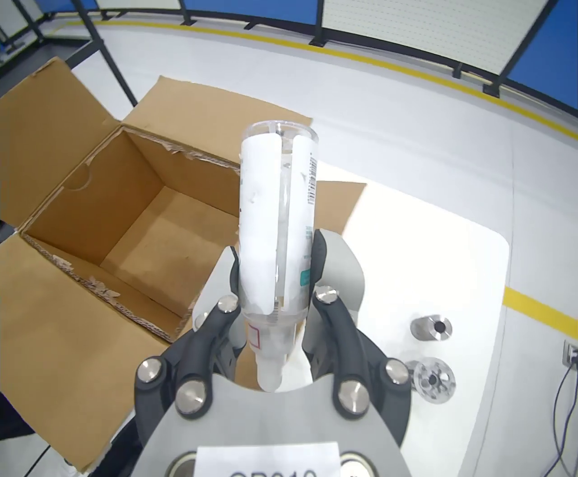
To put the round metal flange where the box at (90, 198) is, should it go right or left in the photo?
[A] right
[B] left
B
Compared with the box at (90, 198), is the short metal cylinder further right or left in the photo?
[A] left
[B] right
B
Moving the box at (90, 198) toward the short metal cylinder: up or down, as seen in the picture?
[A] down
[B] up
A
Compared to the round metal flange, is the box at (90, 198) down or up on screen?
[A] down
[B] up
B
